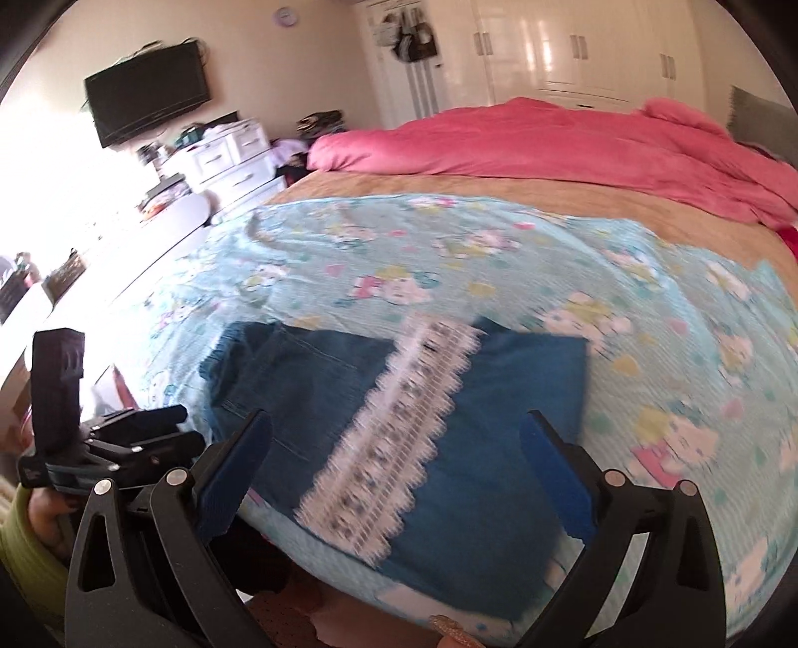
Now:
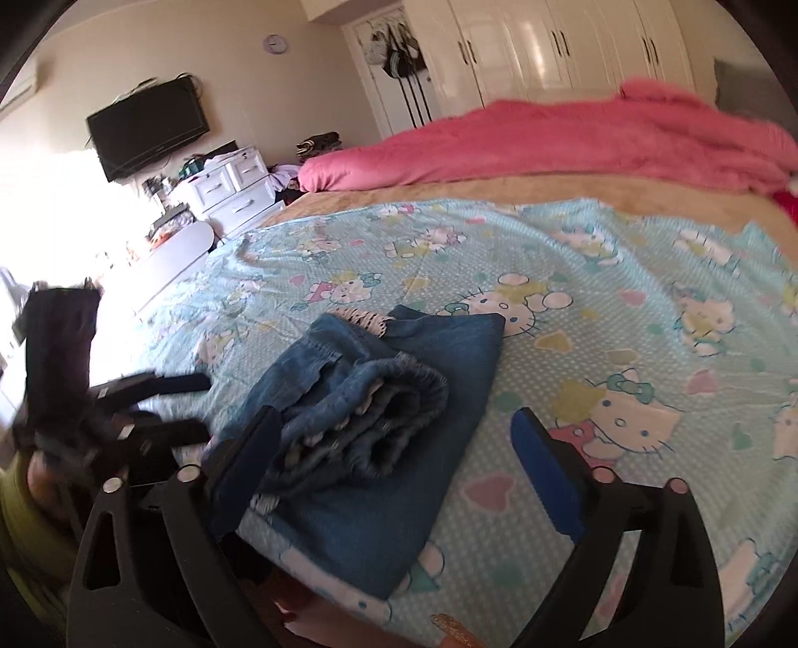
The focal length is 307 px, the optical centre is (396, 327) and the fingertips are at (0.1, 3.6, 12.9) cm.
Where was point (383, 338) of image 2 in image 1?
[477, 354]
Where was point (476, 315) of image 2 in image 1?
[562, 336]
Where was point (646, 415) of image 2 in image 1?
[698, 437]
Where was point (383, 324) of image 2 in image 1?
[477, 339]
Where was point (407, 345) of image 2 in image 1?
[496, 361]
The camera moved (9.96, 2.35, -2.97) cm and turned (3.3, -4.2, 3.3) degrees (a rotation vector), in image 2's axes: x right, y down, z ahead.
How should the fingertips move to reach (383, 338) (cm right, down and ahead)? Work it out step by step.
In image 1: (477, 354)
Lens distortion: small
Corrected for the turn = (477, 354) rotated by (-3.3, 4.2, -3.3) degrees = (504, 367)
Shift in x = 504 - 383 = 121 px
Pixels from centre = 504 - 396 = 108 px
Depth = (focal length × move right - pixels from centre × move ahead) / shift = (307 × 9.96 - 108 × (-2.97)) / 121 = (3057.72 - (-320.76)) / 121 = 3378.48 / 121 = 27.9 cm
Right of the camera = (x - centre x) × depth / focal length = (383 - 396) × 27.9 / 307 = -1.2 cm
Down from the camera = (y - centre y) × depth / focal length = (338 - 327) × 27.9 / 307 = 1.0 cm
Offset = (right, down, depth) - fingertips = (-1.2, 1.0, 27.9) - (0.1, 3.6, 12.9) = (-1.3, -2.6, 15.0) cm
Would the fingertips close on that exact spot? no
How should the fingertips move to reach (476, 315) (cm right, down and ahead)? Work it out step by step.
In image 1: (562, 336)
Lens distortion: too large to triangulate
Estimated depth ≈ 25.9 cm
Right of the camera ≈ 6.9 cm
Down from the camera ≈ -1.1 cm
Offset = (right, down, depth) - fingertips = (6.9, -1.1, 25.9) - (0.1, 3.6, 12.9) = (6.8, -4.7, 13.0) cm
Would the fingertips close on that exact spot? no
